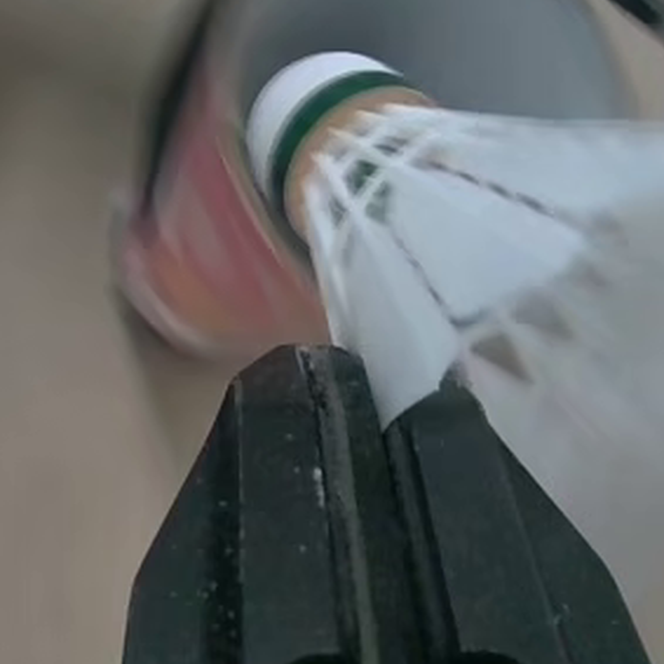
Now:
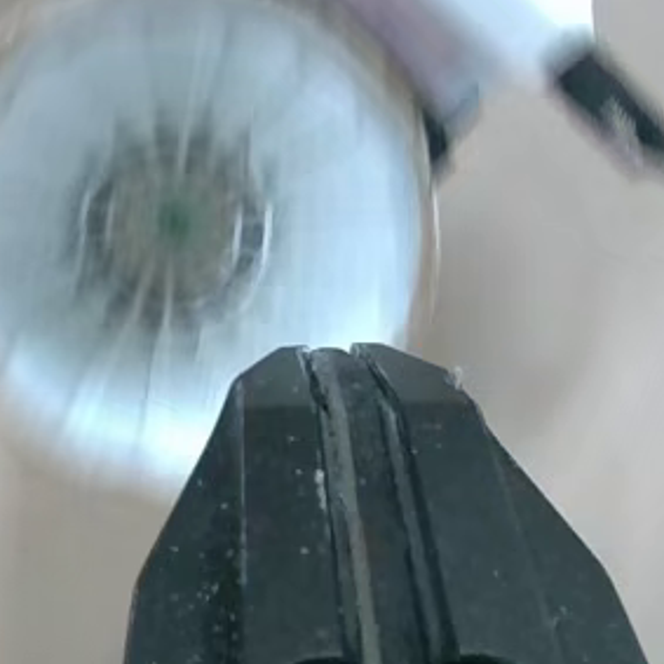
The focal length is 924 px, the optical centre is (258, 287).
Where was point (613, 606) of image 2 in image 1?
on the gripper
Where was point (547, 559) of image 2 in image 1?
on the gripper
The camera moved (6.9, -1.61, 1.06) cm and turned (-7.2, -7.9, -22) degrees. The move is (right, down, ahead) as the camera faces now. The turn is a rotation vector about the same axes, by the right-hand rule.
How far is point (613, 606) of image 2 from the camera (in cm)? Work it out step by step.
Match in image 1: it moves with the camera, so can't triangulate
Depth by eye ≈ 6.3 cm
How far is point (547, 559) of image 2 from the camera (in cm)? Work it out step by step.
Match in image 1: it moves with the camera, so can't triangulate
Depth by eye ≈ 6.5 cm
